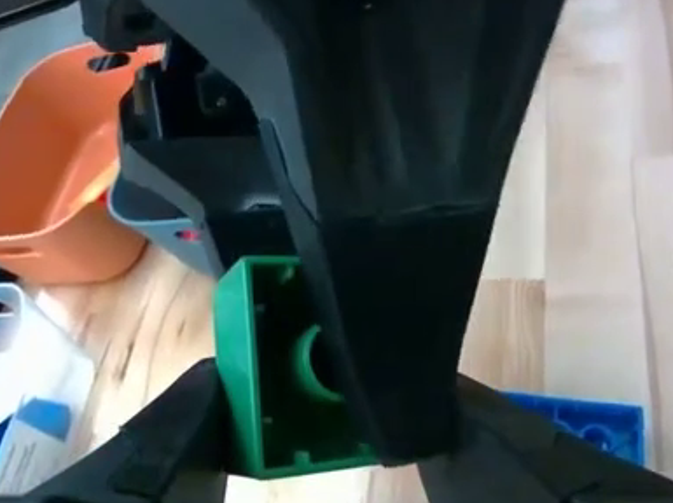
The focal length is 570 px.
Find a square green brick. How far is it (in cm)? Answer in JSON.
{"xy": [278, 374], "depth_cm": 9.3}
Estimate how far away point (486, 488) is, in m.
0.074
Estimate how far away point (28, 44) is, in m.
2.802
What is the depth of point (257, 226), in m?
0.139
